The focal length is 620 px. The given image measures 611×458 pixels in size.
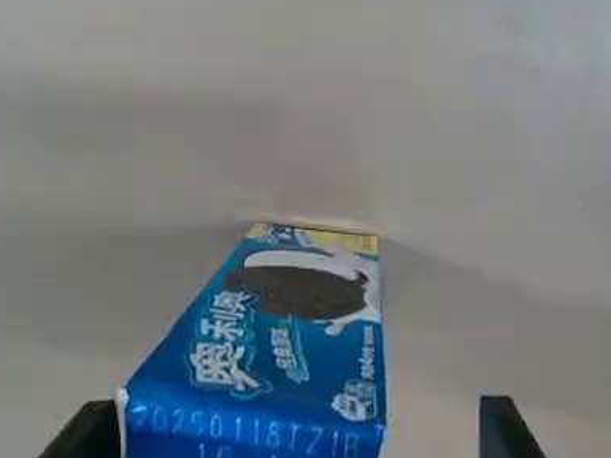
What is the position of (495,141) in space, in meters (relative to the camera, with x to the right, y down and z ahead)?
(0.091, -0.042, 0.285)

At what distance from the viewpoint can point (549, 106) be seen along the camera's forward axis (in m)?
0.279

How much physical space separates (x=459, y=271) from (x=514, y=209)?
41 millimetres

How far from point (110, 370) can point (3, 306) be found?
0.209ft

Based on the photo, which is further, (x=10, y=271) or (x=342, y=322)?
(x=10, y=271)

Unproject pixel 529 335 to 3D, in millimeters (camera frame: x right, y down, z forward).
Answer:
(114, 54, 310)

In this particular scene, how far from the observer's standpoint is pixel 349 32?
0.278 meters

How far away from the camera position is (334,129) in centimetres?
29.0

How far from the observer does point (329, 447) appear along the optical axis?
0.141 metres

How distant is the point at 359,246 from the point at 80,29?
0.544 ft

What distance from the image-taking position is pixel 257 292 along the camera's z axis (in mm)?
213

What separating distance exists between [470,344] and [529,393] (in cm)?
4.2

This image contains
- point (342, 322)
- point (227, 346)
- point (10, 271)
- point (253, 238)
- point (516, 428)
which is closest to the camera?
point (516, 428)

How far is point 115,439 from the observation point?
0.142 metres

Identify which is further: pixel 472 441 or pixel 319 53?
pixel 472 441

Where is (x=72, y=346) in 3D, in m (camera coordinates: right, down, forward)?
(-0.121, 0.061, 0.331)

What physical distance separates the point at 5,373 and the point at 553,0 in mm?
333

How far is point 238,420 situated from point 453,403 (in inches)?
8.18

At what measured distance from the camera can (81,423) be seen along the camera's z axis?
132 millimetres

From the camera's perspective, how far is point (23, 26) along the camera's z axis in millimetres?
289

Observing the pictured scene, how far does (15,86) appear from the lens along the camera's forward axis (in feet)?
0.975

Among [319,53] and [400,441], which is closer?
[319,53]

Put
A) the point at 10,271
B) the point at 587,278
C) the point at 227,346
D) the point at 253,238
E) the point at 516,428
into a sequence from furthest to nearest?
the point at 10,271 > the point at 587,278 > the point at 253,238 > the point at 227,346 > the point at 516,428
